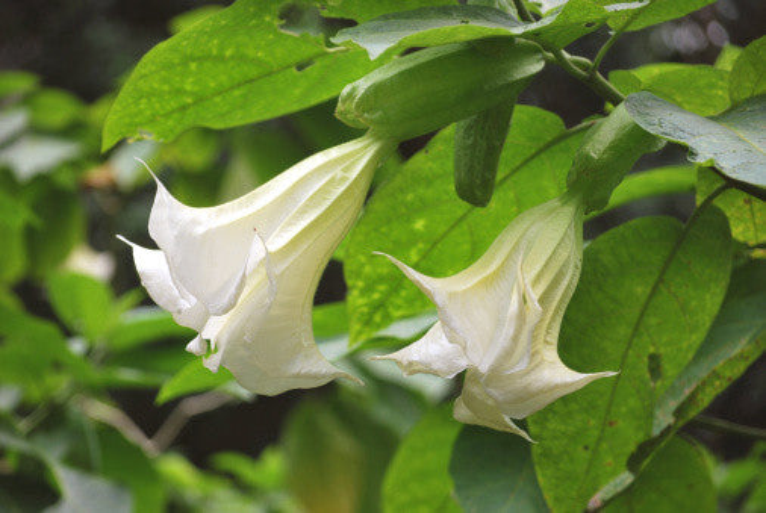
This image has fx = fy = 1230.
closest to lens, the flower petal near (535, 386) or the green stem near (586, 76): the flower petal
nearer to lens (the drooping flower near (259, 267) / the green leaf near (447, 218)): the drooping flower
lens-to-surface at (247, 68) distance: 66.1 cm
